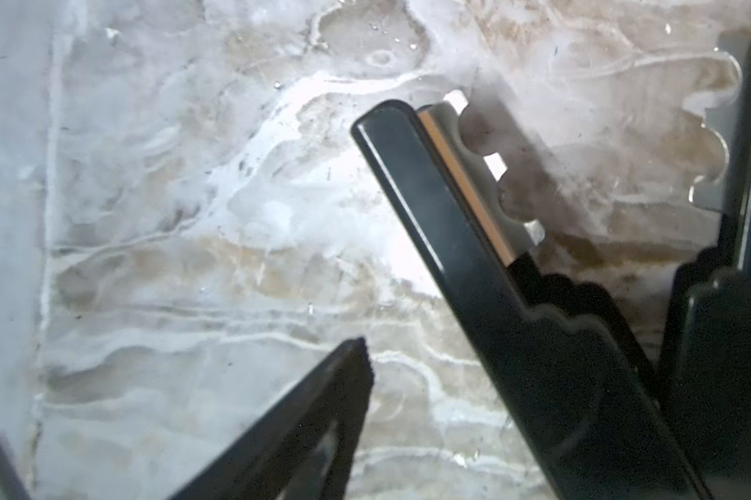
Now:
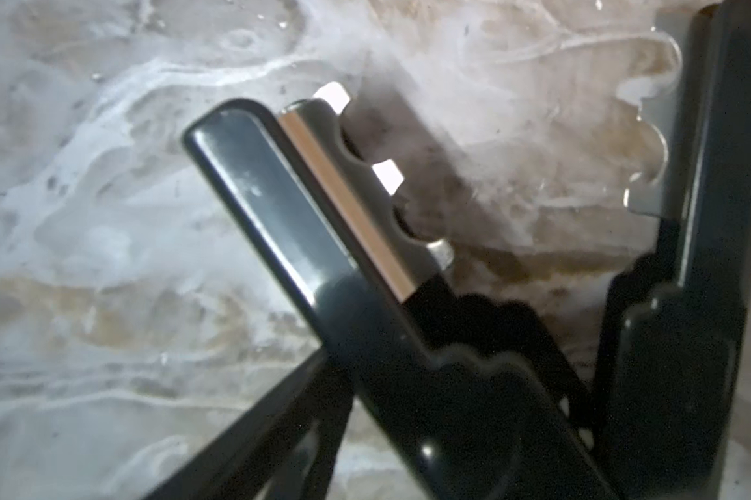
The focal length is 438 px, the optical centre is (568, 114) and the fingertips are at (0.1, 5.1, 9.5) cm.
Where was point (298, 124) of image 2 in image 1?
[430, 122]
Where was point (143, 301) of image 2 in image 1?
[299, 262]
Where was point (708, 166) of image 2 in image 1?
out of view
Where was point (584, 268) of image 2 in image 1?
[652, 258]
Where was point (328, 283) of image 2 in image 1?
[451, 245]
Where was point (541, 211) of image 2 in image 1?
[615, 205]
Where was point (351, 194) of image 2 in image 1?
[467, 178]
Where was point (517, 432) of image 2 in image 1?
[598, 383]
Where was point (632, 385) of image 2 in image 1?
[695, 357]
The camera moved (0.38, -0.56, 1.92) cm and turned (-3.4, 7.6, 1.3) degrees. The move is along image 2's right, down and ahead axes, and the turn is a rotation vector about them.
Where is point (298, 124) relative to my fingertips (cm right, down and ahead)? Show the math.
Same point in image 1: (430, 122)
Lens distortion: small
With the camera's turn undone = (430, 122) rotated by (3.4, -7.6, -1.3) degrees = (363, 100)
Parallax in x = 363 - 298 = 65 px
Pixels from centre = 363 - 568 = -205 px
Depth = (focal length * move right - pixels from centre * move ahead) / parallax = (438 * 0.38 - (-205) * 1.92) / 65 = (166.44 - (-393.6)) / 65 = 560.04 / 65 = 8.6 cm
Right of the camera = (x - centre x) * depth / focal length = (298 - 568) * 8.6 / 438 = -5.3 cm
Down from the camera = (y - centre y) * depth / focal length = (124 - 114) * 8.6 / 438 = 0.2 cm
Offset = (right, down, depth) - fingertips = (-5.3, 0.2, 8.6) - (0.1, 5.1, 9.5) = (-5.4, -4.9, -0.9) cm
Between the fingers? no
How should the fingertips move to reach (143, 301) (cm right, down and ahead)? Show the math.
Same point in image 1: (299, 262)
Lens distortion: small
With the camera's turn undone = (299, 262) rotated by (3.4, -7.6, -1.3) degrees = (221, 253)
Parallax in x = 221 - 143 = 78 px
Pixels from centre = 221 - 568 = -347 px
Depth = (focal length * move right - pixels from centre * move ahead) / parallax = (438 * 0.38 - (-347) * 1.92) / 78 = (166.44 - (-666.24)) / 78 = 832.68 / 78 = 10.7 cm
Right of the camera: about -10.4 cm
Down from the camera: about 4.3 cm
Offset = (right, down, depth) - fingertips = (-10.4, 4.3, 10.7) - (0.1, 5.1, 9.5) = (-10.5, -0.8, 1.2) cm
Between the fingers? no
